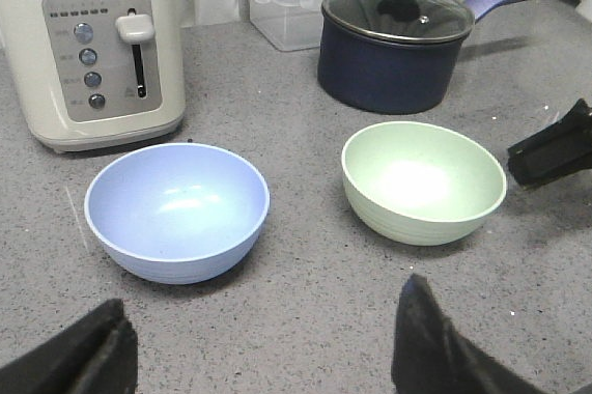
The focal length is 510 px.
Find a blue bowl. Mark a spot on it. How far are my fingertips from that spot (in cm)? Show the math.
Where the fingertips would meet: at (274, 373), depth ≈ 11.6 cm
Blue bowl: at (175, 212), depth ≈ 42.9 cm
Ahead = object depth - fingertip depth = 42.9 - 11.6 = 31.3 cm
Right of the fingertips ≈ -8.4 cm
Down from the fingertips ≈ -4.6 cm
Straight-line distance = √(ahead² + right² + down²) = √(31.3² + (-8.4)² + (-4.6)²) = 32.7 cm
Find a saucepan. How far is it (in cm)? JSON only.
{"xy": [387, 51], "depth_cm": 53.3}
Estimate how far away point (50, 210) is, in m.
0.44
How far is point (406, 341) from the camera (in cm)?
11.3
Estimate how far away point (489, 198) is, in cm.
41.3
